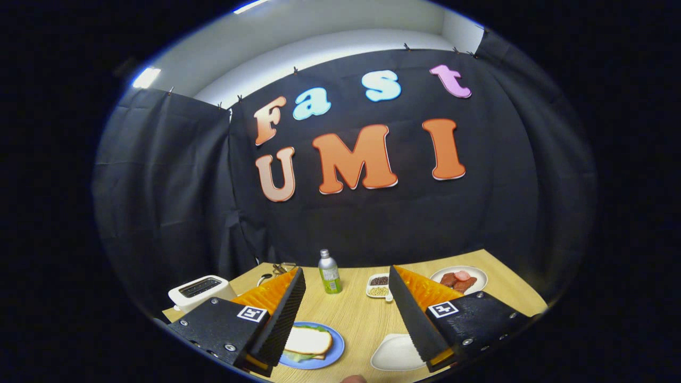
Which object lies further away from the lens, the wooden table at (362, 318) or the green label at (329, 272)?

the green label

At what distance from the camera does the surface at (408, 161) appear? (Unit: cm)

70.6 cm

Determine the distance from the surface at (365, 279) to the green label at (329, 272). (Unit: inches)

7.3 in

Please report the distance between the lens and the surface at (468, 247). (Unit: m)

0.652 m

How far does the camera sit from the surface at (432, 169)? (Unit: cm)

67.7 cm

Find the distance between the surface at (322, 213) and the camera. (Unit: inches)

34.5 in

